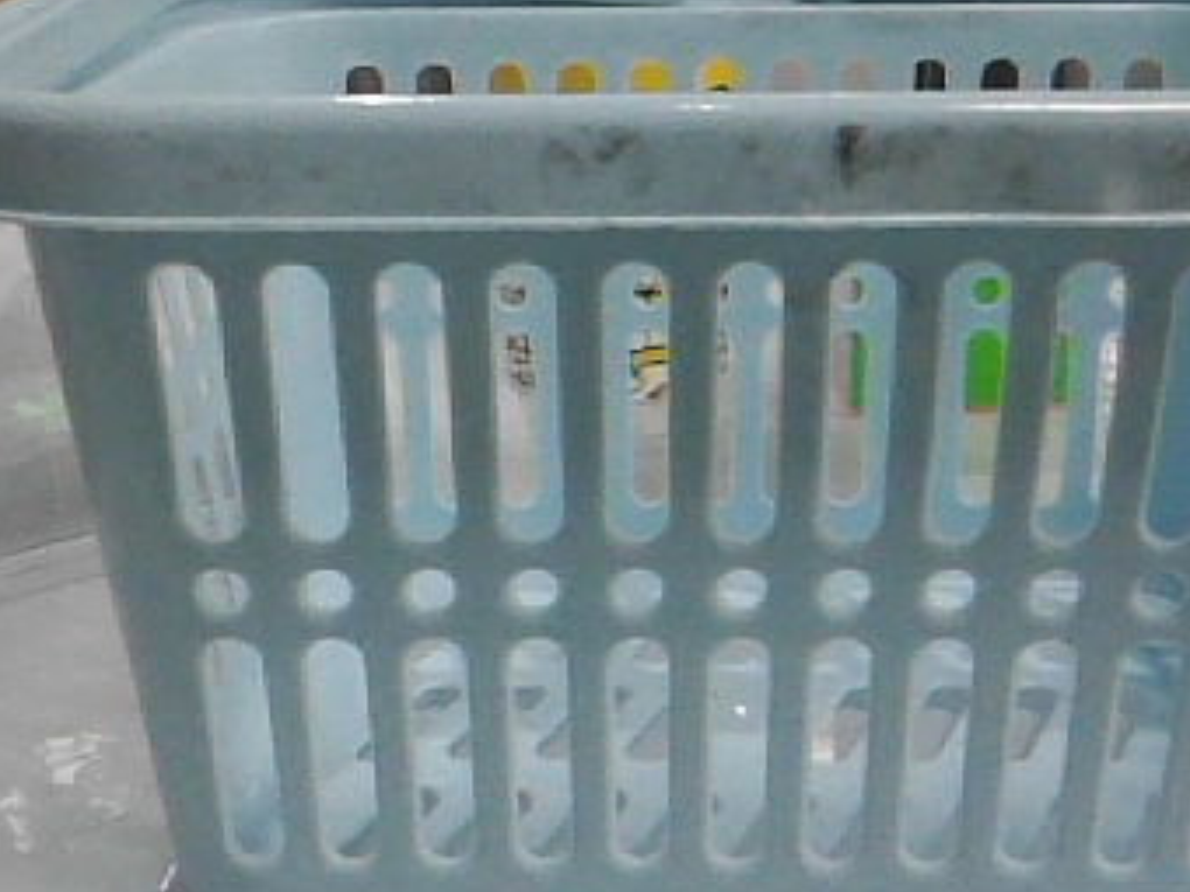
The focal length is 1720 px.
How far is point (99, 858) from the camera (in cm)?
39.2
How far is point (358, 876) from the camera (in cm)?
34.5
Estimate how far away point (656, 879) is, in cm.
34.5
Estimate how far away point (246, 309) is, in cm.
28.9
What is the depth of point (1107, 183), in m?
0.26
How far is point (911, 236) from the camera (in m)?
0.28
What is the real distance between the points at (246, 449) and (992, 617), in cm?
13.7
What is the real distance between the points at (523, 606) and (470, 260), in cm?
6.7
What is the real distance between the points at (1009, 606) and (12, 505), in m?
0.37
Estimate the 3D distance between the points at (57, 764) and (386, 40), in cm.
20.8
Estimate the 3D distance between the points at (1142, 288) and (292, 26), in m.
0.27
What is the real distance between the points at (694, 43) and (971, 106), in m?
0.22
